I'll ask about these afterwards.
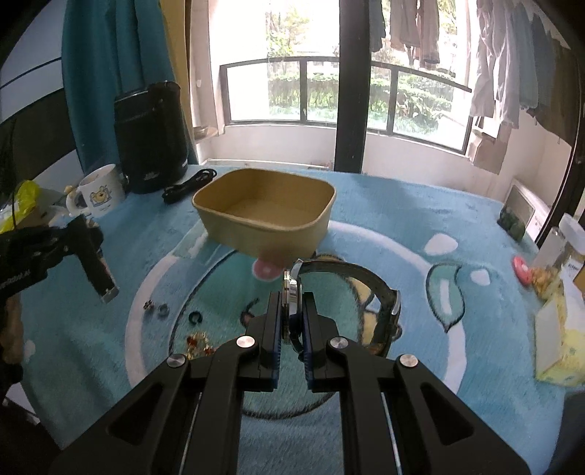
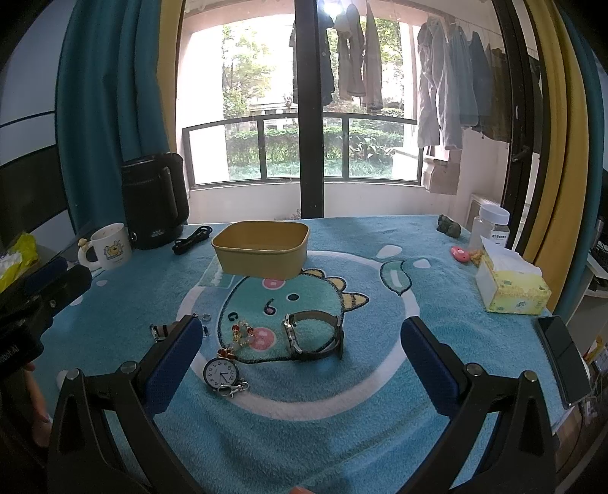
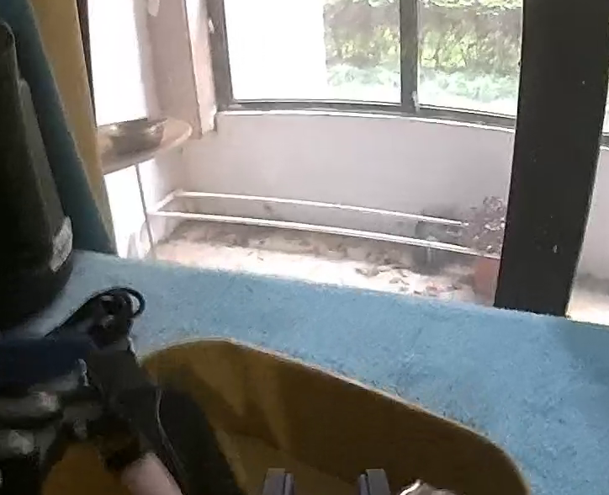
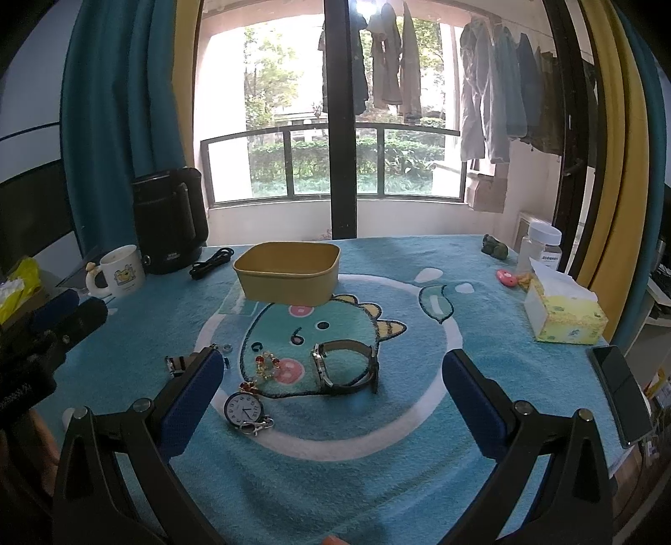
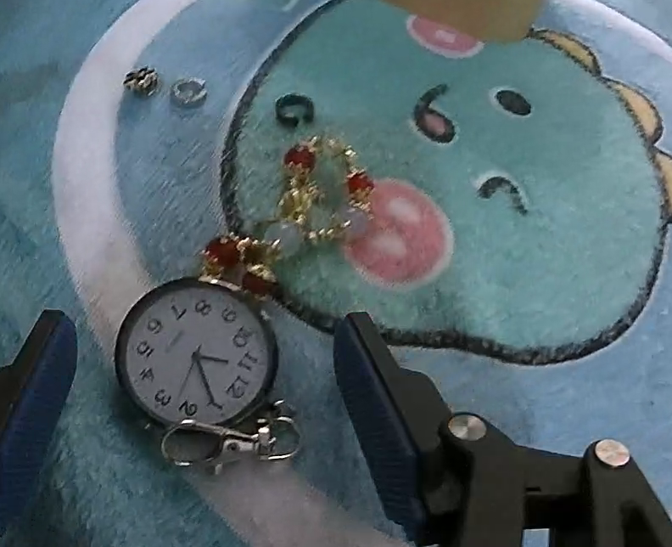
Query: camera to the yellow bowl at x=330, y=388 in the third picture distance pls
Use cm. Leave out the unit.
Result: 18.4
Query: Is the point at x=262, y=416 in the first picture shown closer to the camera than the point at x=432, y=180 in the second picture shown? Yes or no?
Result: Yes
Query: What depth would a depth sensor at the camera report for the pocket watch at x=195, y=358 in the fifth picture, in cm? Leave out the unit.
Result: 12.1
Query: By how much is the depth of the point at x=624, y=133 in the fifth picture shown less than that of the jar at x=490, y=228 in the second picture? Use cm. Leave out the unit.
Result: 11.8
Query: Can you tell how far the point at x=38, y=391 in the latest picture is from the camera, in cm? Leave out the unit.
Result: 8.4
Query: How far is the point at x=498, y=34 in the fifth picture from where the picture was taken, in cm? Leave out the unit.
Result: 21.3
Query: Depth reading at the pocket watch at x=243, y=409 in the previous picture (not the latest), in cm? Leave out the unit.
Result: 21.4
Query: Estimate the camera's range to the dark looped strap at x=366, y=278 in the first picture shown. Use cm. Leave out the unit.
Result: 13.1
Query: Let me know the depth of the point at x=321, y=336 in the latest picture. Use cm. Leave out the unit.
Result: 13.5
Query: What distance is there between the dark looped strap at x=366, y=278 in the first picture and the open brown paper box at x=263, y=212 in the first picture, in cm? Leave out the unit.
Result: 20.6
